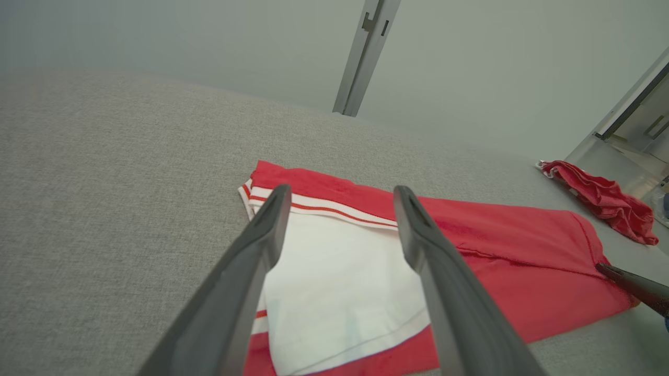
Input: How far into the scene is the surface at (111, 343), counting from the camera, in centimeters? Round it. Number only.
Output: 13
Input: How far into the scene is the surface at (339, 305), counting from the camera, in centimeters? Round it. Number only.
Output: 17
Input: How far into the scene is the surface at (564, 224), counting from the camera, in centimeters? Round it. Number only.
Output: 31
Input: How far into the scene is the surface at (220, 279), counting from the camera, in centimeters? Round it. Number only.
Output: 6
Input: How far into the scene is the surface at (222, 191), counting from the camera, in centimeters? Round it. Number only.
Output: 22
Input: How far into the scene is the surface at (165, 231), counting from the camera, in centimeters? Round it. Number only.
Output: 18
